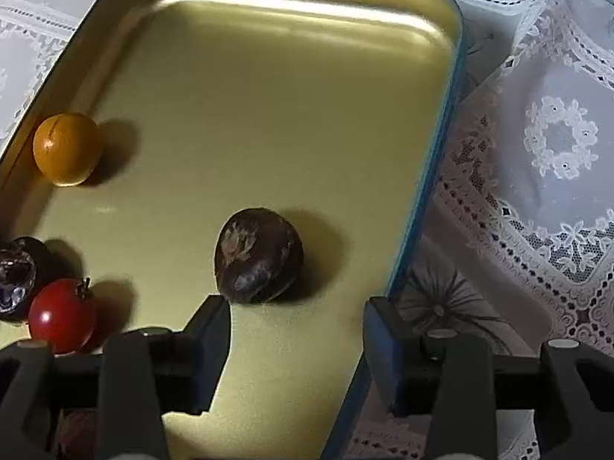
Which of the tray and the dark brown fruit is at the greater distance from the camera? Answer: The tray.
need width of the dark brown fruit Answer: 37 millimetres.
